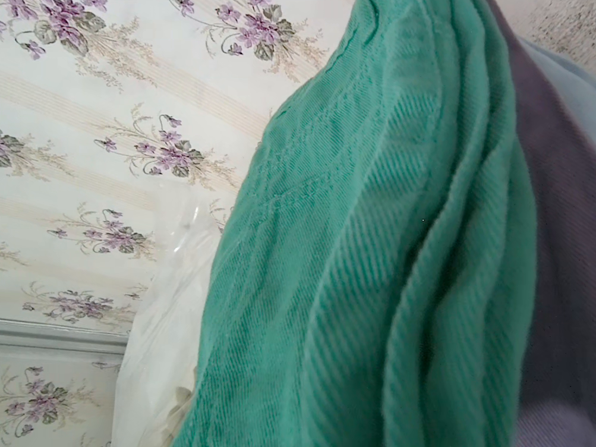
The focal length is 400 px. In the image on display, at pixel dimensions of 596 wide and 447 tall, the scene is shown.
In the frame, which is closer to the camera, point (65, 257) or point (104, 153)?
point (104, 153)

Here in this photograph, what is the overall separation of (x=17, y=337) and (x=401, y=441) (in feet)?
3.39

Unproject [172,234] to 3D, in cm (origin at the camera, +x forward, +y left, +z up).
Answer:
(76.6, 19.9, -1.3)

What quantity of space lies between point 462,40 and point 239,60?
0.45m

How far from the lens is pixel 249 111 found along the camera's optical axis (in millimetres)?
573

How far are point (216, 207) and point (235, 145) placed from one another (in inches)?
5.22

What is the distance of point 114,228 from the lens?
0.75 meters

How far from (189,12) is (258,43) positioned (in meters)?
0.08

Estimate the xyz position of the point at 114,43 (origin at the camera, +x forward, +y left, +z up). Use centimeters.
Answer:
(51.1, 19.9, 19.5)

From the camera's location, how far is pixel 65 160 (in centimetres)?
64.5

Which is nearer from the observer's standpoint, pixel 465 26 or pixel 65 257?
pixel 465 26

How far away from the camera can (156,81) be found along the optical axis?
54.4 cm

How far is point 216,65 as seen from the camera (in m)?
0.52

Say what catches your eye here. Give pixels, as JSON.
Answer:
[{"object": "teal green trousers", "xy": [353, 260]}]

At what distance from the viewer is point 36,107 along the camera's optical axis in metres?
0.58

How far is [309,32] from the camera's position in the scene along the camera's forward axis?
0.48 m

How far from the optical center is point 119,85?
55.2 centimetres

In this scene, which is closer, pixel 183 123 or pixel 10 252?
pixel 183 123
